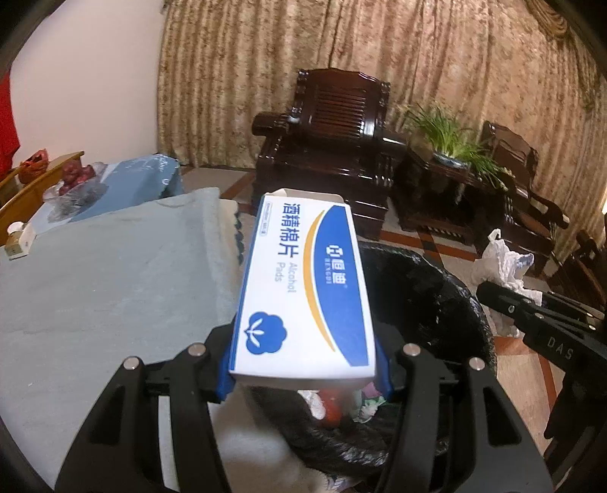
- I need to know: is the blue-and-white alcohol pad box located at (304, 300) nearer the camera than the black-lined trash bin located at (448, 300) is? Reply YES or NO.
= YES.
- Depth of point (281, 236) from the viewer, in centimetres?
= 11.7
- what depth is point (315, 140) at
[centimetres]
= 162.3
